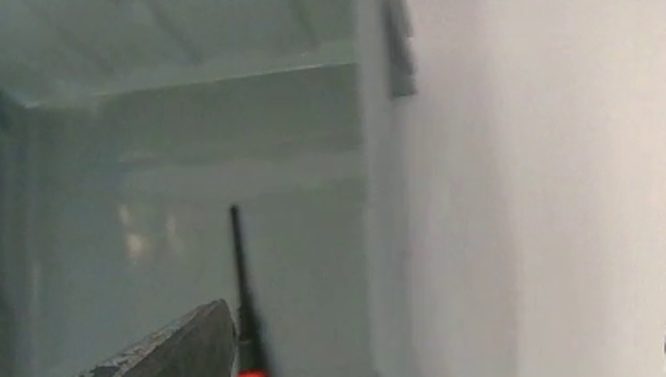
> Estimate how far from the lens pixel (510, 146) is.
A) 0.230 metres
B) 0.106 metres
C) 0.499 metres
C) 0.499 metres
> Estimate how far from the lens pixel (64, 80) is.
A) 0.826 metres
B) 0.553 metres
B) 0.553 metres
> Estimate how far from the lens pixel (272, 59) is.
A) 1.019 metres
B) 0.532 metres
B) 0.532 metres
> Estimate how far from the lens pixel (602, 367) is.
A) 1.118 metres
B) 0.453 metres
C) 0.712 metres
B) 0.453 metres
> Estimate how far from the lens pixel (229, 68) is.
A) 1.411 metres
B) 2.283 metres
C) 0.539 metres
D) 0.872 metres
C) 0.539 metres
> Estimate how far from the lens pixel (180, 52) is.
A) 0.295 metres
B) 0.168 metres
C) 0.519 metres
C) 0.519 metres
